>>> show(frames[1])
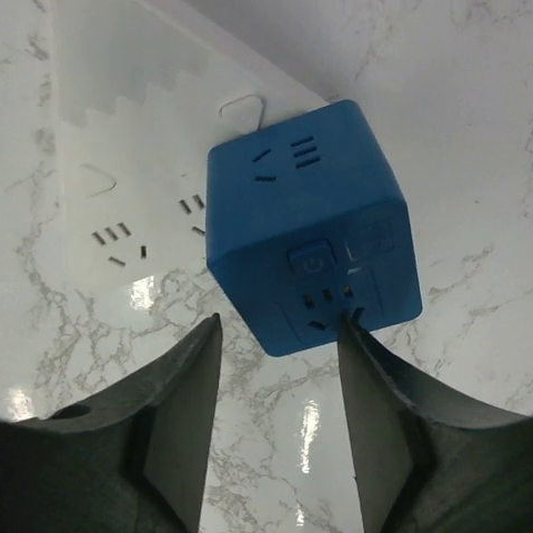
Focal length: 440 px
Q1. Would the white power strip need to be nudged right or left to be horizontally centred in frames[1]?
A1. Right

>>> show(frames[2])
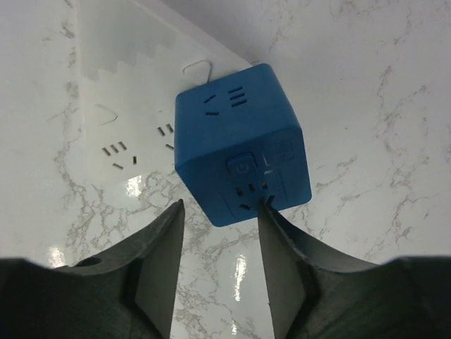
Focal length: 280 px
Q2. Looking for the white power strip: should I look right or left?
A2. Left

